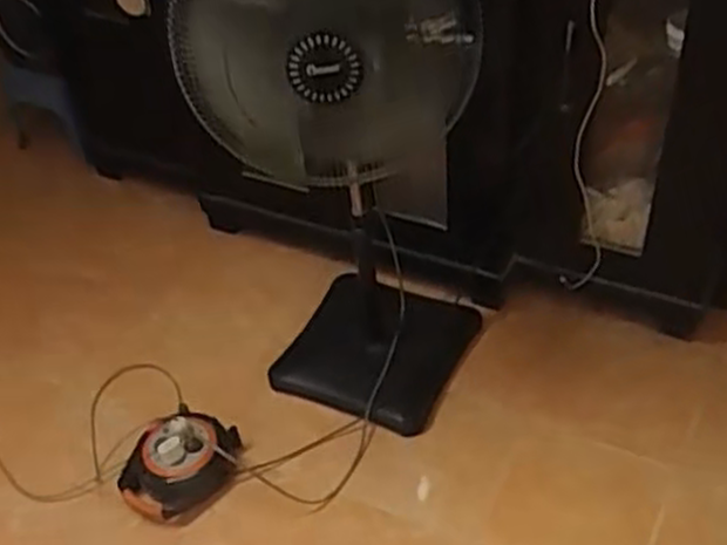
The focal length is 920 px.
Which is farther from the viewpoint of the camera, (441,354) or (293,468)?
(441,354)

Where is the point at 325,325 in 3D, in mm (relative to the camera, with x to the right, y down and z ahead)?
(-79, 123, 2023)

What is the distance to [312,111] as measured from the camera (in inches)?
53.99

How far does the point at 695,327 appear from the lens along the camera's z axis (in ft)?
6.170

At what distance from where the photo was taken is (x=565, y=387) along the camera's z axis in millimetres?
1803

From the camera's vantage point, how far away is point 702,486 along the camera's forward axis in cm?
161.7

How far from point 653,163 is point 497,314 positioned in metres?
0.435

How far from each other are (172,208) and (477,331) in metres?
0.795

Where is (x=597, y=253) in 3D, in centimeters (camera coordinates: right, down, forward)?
(47.2, -3.0, 186.6)

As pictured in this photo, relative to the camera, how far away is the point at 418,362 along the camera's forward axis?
6.386ft

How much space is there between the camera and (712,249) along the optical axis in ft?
6.316

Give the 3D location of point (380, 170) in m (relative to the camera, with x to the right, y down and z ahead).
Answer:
(0.029, -0.149, 1.451)

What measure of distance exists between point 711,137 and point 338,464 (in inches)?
38.60

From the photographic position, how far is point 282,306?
7.008 ft

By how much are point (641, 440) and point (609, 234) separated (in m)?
0.424

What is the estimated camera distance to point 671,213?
192.9 centimetres

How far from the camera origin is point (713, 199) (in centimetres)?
190.7

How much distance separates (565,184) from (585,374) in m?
0.374

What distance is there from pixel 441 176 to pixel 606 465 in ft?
2.203
